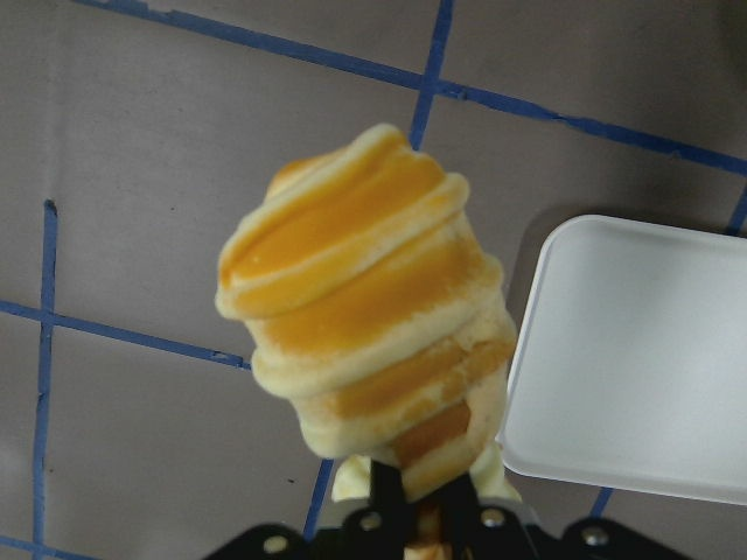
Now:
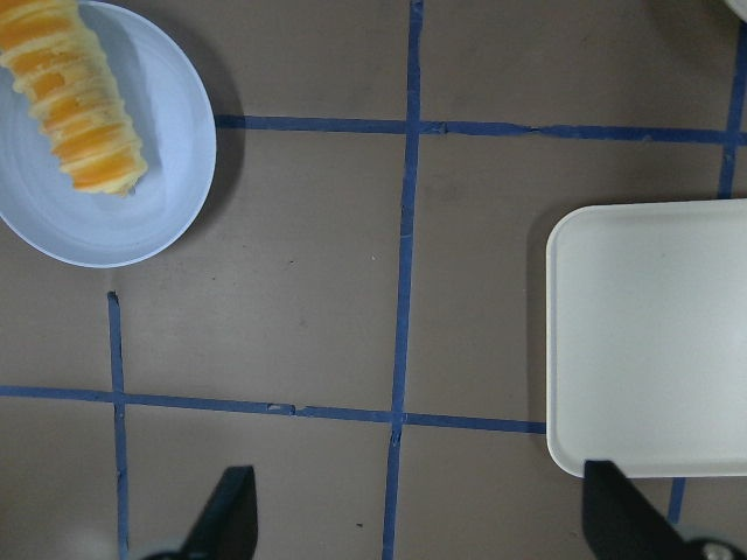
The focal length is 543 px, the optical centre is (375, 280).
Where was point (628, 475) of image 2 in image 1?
[562, 477]
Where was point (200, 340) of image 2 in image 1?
[147, 272]
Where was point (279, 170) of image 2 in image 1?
[266, 102]
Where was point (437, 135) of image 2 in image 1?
[454, 100]
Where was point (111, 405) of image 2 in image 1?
[38, 323]
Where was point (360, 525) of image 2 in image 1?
[291, 481]
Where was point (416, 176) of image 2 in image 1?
[420, 142]
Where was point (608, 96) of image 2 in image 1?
[649, 98]
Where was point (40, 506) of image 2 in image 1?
out of view
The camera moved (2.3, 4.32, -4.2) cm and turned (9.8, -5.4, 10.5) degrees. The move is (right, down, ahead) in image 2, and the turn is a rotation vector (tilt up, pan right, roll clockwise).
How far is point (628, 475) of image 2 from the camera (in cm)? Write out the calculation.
Same point in image 1: (562, 477)
Lens distortion: small
Without the rotation = (562, 477) rotated by (-9.8, 5.4, -10.5) degrees = (685, 553)
Parallax in y = 553 − 475 = 78 px
Pixels from centre = 553 − 280 = 273 px
Depth = (focal length × move down − pixels from centre × move ahead) / parallax = (543 × 4.32 − 273 × (-4.2)) / 78 = (2345.76 − (-1146.6)) / 78 = 3492.36 / 78 = 44.8 cm
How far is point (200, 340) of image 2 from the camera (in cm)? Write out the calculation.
Same point in image 1: (147, 272)
Lens distortion: small
Without the rotation = (147, 272) rotated by (-9.8, 5.4, -10.5) degrees = (212, 401)
Parallax in y = 401 − 340 = 61 px
Pixels from centre = 401 − 280 = 121 px
Depth = (focal length × move down − pixels from centre × move ahead) / parallax = (543 × 4.32 − 121 × (-4.2)) / 61 = (2345.76 − (-508.2)) / 61 = 2853.96 / 61 = 46.8 cm
